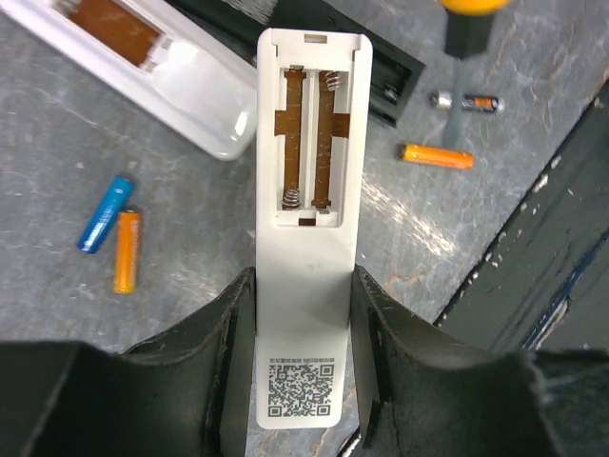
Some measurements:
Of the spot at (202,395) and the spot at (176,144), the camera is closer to the spot at (202,395).
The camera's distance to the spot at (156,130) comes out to 19.8cm.
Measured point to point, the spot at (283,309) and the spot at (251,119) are 10.1cm apart.
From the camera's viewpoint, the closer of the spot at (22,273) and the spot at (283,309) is the spot at (283,309).
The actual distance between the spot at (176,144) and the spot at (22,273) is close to 10.6cm.
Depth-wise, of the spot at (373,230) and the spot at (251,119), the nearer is the spot at (251,119).
